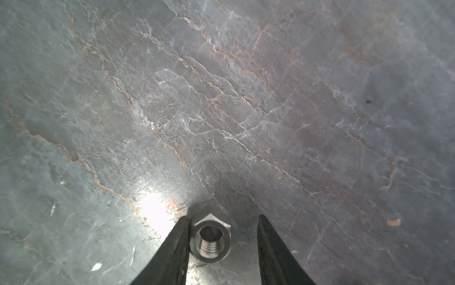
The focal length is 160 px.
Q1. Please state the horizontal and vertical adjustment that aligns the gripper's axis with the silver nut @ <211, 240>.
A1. left by 0.8 centimeters, down by 1.0 centimeters

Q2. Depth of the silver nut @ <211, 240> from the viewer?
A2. approx. 9.9 centimeters

